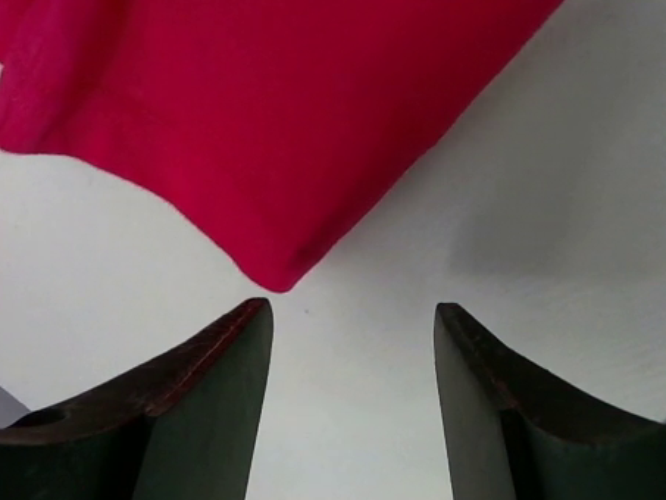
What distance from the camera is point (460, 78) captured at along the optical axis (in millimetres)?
119

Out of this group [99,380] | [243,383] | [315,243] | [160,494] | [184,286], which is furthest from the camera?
[99,380]

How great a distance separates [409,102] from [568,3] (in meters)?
0.037

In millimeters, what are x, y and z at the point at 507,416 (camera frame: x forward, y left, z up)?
(75, -23, -22)

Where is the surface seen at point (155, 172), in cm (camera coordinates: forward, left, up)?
(15.9, 4.8, 2.1)

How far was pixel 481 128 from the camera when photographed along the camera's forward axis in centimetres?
13.3

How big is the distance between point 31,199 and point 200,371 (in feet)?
0.516

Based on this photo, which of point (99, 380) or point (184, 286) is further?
point (99, 380)

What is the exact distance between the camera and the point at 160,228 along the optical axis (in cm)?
20.1

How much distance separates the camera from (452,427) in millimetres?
121

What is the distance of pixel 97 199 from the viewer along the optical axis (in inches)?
8.11

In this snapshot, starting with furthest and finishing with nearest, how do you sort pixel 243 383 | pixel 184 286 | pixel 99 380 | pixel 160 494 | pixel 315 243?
1. pixel 99 380
2. pixel 184 286
3. pixel 315 243
4. pixel 243 383
5. pixel 160 494

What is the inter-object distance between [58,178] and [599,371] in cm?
18.9

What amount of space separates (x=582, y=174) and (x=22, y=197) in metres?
0.199

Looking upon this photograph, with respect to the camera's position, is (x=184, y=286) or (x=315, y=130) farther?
(x=184, y=286)

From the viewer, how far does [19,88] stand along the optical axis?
0.444 feet

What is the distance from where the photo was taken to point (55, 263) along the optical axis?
241mm

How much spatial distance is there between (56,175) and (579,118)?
17.4 cm

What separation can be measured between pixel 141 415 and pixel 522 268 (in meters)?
0.105

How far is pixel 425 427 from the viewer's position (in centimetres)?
20.2

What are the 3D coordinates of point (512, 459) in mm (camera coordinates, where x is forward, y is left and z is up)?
(71, -23, -26)

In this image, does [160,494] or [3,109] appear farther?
[3,109]

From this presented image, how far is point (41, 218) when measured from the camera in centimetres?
22.6
